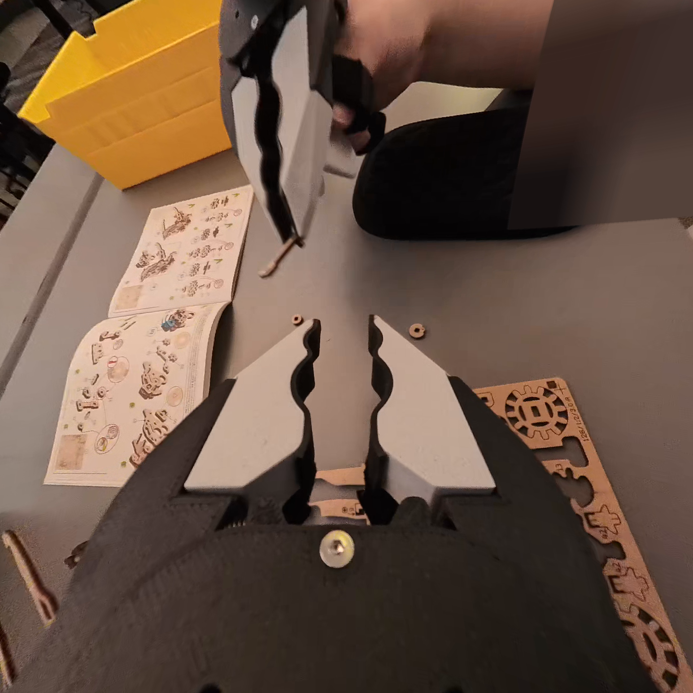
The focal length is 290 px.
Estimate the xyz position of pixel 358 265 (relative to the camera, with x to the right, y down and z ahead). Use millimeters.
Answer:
(10, -67, 241)

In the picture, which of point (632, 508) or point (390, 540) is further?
point (632, 508)

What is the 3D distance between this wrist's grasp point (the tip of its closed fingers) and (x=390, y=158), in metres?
0.185

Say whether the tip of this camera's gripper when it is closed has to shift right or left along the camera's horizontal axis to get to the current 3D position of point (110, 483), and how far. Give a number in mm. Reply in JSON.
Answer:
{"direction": "left", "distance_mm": 175}

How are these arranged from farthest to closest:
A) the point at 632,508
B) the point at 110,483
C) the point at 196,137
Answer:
the point at 196,137 > the point at 110,483 > the point at 632,508

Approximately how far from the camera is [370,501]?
0.543ft

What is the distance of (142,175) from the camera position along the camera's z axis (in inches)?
14.89

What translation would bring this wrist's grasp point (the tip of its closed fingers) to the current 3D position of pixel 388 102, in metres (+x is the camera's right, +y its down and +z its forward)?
(0.032, -0.168, 0.064)

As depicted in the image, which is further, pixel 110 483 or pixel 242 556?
pixel 110 483

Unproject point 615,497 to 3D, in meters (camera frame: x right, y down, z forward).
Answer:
(0.129, 0.073, 0.140)

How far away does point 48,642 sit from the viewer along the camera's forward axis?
0.147ft

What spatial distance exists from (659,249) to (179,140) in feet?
1.530

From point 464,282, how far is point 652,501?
0.499 ft

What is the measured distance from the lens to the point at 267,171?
0.531ft

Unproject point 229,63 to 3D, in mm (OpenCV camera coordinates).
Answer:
(-71, -171, 175)

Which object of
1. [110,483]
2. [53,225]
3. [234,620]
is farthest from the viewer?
[53,225]

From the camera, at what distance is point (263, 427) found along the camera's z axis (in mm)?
78

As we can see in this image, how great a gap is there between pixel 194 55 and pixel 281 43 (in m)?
0.213

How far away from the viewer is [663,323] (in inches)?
6.57

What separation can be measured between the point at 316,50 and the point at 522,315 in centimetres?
18.1

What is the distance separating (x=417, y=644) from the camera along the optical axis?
0.040 metres

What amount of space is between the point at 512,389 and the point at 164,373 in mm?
248

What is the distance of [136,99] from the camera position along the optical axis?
11.90 inches

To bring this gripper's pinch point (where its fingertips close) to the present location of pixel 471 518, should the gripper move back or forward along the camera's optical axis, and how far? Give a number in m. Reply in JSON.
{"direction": "back", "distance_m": 0.095}

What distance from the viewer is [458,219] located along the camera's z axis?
0.698 ft

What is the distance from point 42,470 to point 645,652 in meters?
0.390

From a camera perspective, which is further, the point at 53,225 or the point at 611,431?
the point at 53,225
